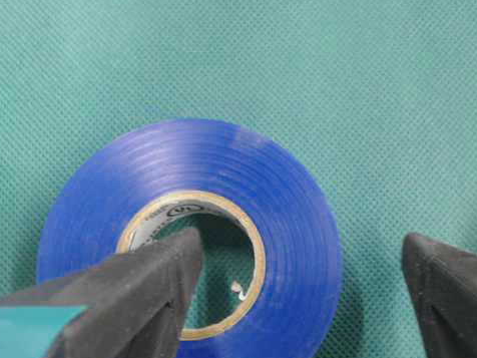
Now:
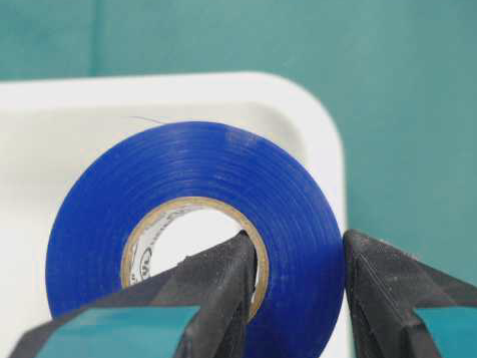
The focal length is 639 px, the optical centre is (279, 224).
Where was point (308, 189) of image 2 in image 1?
moved
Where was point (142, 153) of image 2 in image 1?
moved
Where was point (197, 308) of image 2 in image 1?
on the gripper
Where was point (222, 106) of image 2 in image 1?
out of view
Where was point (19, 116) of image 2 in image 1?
out of view
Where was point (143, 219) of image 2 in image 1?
moved
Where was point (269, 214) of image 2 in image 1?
moved
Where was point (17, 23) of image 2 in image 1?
out of view
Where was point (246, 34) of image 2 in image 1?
out of view
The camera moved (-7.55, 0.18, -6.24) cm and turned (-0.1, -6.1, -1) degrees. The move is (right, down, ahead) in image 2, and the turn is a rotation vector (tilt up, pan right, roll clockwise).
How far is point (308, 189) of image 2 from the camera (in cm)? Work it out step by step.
In image 1: it moved, so can't triangulate
Depth ≈ 14.2 cm
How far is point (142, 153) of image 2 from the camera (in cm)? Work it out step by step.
In image 1: it moved, so can't triangulate
Depth ≈ 14.1 cm
